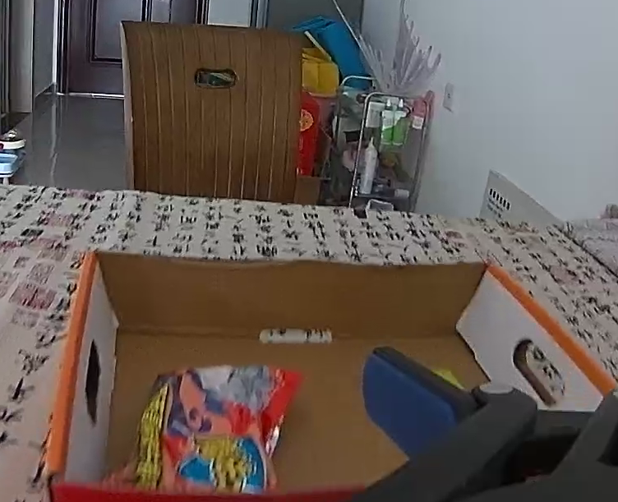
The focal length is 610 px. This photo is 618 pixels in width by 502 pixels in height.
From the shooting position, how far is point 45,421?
341 mm

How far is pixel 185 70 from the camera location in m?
1.164

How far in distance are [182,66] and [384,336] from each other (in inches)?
33.40

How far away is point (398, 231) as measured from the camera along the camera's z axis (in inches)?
28.61

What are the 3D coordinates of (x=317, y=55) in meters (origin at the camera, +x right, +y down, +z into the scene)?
(0.060, -0.894, 2.747)

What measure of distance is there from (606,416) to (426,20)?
229.5cm

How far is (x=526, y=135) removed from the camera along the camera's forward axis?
151.6cm

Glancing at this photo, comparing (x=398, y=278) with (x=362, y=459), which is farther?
(x=398, y=278)

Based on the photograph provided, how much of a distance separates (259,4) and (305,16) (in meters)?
0.242

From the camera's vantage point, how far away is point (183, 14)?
436.5 cm

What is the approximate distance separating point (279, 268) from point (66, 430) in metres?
0.225

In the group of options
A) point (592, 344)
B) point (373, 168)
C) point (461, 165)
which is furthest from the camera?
point (373, 168)

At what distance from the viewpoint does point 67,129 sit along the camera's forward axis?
3514 mm

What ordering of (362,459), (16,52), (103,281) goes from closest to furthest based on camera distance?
1. (362,459)
2. (103,281)
3. (16,52)

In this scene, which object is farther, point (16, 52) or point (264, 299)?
point (16, 52)

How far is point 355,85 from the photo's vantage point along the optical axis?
8.399 feet

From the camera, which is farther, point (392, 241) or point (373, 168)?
point (373, 168)

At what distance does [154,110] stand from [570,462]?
115.7 cm

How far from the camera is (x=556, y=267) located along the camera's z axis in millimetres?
699

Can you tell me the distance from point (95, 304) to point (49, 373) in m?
0.062

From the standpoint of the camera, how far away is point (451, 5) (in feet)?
6.397

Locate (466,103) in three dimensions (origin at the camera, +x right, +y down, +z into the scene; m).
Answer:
(0.509, -0.449, 1.862)

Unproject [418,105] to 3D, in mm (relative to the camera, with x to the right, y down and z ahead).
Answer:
(404, -506, 2137)
